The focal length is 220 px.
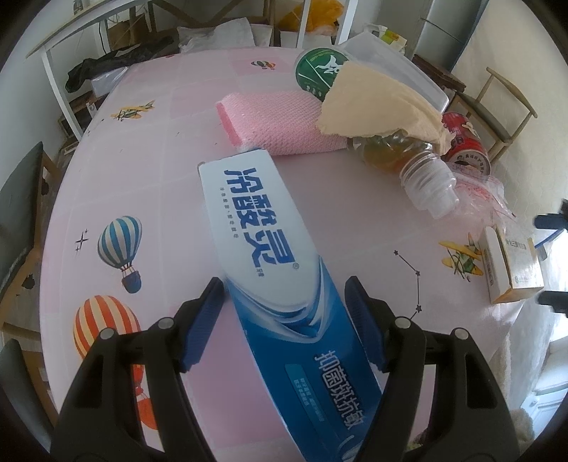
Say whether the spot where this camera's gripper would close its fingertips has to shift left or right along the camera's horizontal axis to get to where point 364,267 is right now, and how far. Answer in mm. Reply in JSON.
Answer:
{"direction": "right", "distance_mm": 54}

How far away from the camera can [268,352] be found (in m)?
0.09

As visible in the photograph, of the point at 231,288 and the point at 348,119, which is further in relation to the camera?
the point at 348,119

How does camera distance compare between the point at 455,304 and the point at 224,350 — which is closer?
the point at 224,350

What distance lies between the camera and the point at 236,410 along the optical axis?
8.7cm

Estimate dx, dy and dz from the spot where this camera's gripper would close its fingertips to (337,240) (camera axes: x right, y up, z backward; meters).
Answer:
(0.036, 0.025, -0.016)

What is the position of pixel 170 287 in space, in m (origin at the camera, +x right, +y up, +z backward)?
(-0.071, -0.037, -0.118)

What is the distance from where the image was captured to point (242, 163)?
0.495ft

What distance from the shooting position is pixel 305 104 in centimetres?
17.5

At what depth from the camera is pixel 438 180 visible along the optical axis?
122 mm

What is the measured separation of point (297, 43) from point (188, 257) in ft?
4.25

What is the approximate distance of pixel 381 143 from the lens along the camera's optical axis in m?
0.14

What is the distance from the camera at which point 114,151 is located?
170mm

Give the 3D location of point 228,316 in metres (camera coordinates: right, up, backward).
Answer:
(-0.033, -0.051, -0.115)

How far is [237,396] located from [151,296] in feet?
0.26

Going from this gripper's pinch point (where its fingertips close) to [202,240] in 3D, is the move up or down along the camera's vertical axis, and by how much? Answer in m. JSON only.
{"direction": "up", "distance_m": 0.026}

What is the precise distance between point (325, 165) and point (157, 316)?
172 mm

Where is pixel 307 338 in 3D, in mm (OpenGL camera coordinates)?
(10, -53, -94)

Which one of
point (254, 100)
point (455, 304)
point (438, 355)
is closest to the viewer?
point (438, 355)

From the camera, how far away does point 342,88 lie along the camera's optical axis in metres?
0.15

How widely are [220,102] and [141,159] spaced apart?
93 millimetres

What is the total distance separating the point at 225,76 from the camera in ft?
0.86

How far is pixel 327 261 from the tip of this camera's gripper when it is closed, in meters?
0.03

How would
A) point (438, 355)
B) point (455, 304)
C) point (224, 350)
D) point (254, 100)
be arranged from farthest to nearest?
point (254, 100) > point (455, 304) > point (224, 350) > point (438, 355)

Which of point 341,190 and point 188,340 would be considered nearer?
point 188,340

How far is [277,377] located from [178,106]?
0.28 metres

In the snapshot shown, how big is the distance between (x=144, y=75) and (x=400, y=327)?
506mm
